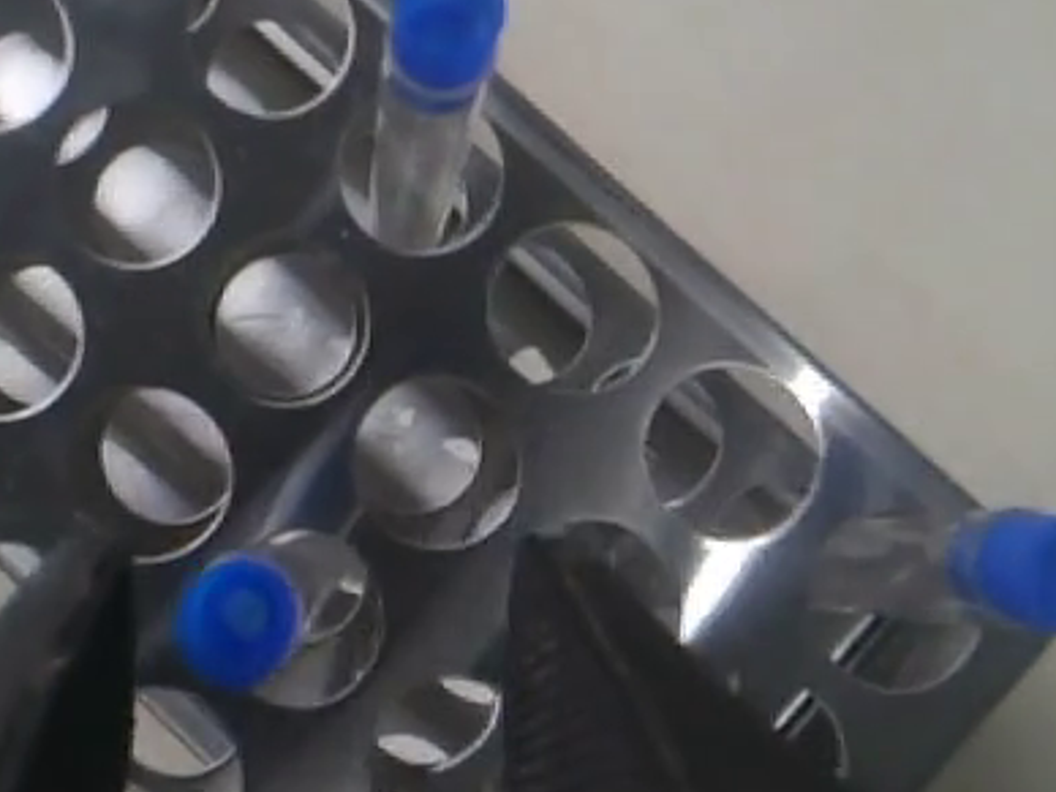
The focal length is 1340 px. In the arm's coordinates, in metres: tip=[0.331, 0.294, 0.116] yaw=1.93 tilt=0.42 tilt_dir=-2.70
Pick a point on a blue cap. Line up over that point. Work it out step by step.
Blue cap: at (1051, 570)
Where the gripper would land: (333, 552)
Error right in the image ≈ 0.069 m
Error up in the image ≈ 0.005 m
Image right, in the arm's axes = (cos(yaw), sin(yaw)) = (cos(1.93), sin(1.93)) = (-0.352, 0.936)
Image up, in the arm's axes = (-sin(yaw), cos(yaw)) = (-0.936, -0.352)
Move = error right · image right + error up · image up = 0.069 · (-0.352, 0.936) + 0.005 · (-0.936, -0.352) = (-0.029, 0.063) m
New position = tip + move = (0.331, 0.294) + (-0.029, 0.063) = (0.302, 0.357) m
Length of the move = √((-0.029)² + 0.063²) = 0.069 m
Lined up before the move (within 0.02 m)? 0.069 ≥ 0.02, so no
